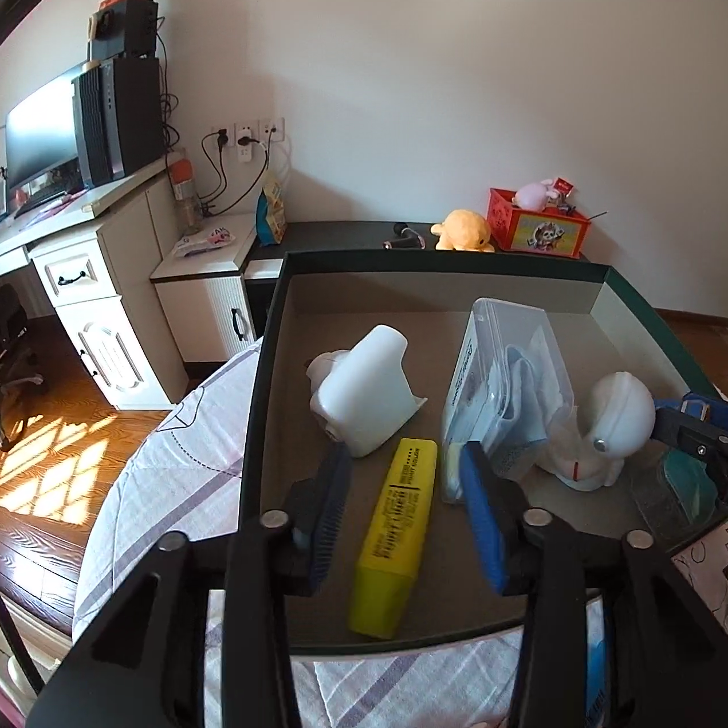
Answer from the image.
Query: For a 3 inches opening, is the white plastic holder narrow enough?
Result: yes
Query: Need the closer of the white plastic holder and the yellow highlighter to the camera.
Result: the yellow highlighter
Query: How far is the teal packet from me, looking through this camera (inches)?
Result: 5.2 inches
